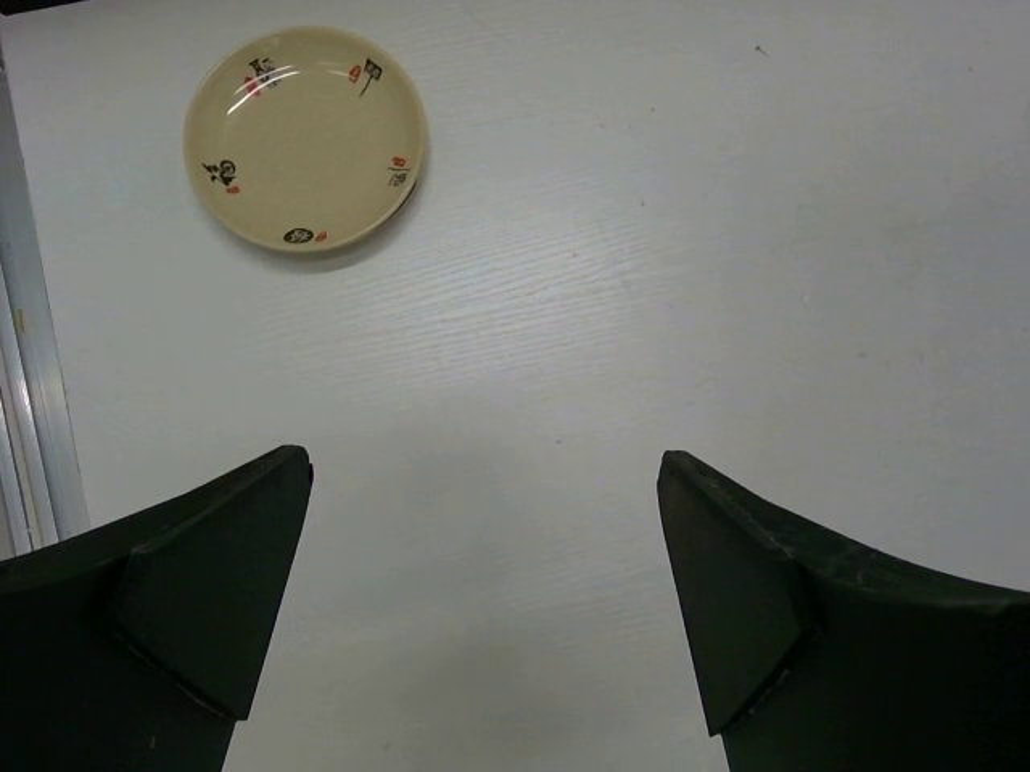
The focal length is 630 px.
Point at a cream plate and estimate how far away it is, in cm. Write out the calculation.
Position in the image: (306, 127)
Endpoints: (199, 194), (413, 86)
Size in pixels = sqrt((413 - 199)**2 + (194 - 86)**2) = 240 px
Physical size ~ 15.3 cm
Depth = focal length * physical size / size in pixels = 630 * 15.3 / 240 = 40.2 cm
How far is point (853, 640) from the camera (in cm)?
6.5
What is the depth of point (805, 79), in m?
0.435
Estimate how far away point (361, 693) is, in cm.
39.3
